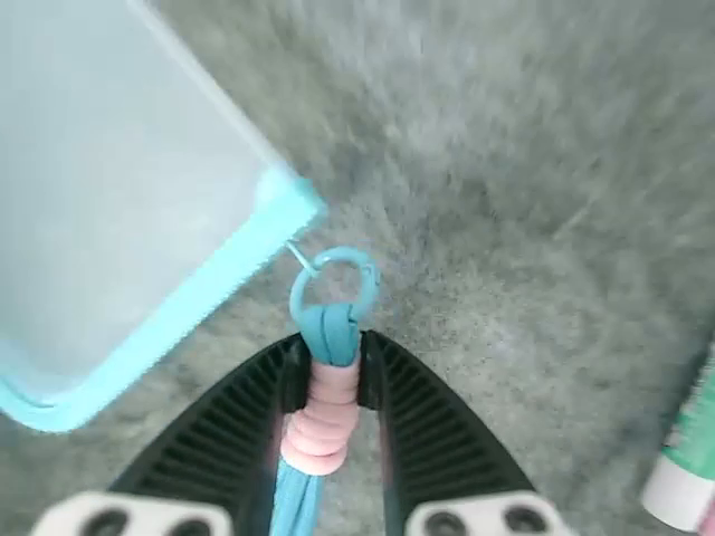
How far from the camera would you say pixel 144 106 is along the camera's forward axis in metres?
0.17

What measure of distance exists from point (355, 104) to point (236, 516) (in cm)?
13.2

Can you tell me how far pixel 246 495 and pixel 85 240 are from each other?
0.14 meters

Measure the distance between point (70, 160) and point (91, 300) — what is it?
0.167 ft

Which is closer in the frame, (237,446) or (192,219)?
(237,446)

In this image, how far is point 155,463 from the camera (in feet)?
0.28

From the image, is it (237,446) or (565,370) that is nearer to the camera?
(237,446)

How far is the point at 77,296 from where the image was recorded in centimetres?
18.6

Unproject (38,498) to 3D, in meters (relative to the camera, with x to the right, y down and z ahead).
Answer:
(-0.133, 0.093, 0.202)

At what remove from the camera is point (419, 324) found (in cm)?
18.6

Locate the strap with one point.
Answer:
(332, 322)

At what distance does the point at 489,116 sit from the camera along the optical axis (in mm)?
170

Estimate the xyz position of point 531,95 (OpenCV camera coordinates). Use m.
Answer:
(0.054, -0.058, 0.168)

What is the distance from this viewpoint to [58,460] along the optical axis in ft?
0.65

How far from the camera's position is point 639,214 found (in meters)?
0.18

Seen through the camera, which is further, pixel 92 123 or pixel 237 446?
pixel 92 123

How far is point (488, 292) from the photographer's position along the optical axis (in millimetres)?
183
